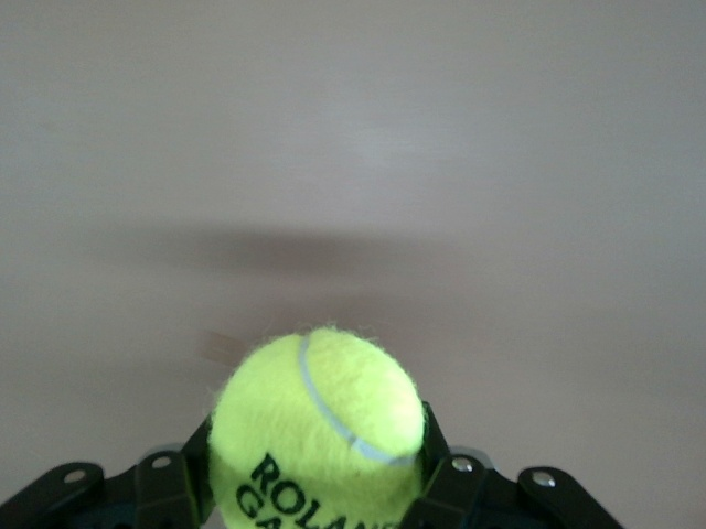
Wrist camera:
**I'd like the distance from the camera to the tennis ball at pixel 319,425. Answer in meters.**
I'd estimate 0.107 meters.

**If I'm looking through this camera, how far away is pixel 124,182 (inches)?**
Roughly 12.1 inches from the viewpoint.

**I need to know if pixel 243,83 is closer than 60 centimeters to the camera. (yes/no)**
yes

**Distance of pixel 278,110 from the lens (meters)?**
I'd say 0.302 meters.

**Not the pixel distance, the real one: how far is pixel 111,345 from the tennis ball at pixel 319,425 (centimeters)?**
Somewhere around 28.5 centimeters.

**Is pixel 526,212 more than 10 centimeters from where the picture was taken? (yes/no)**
yes

